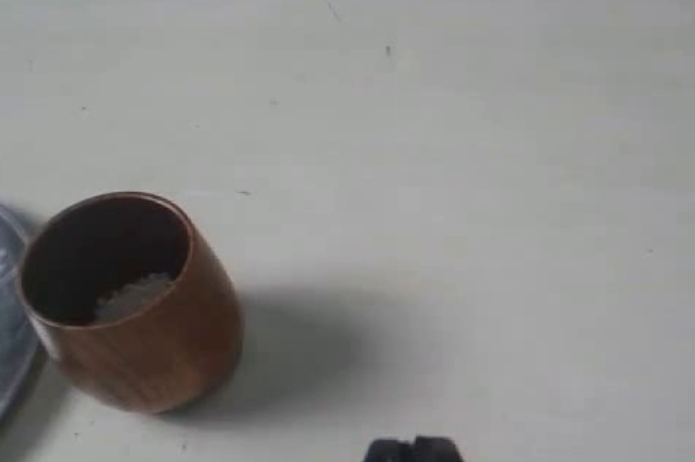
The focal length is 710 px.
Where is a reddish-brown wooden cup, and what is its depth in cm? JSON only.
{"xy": [150, 361], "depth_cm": 27.3}
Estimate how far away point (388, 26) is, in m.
0.475
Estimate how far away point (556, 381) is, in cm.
32.5
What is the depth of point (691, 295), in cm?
34.9
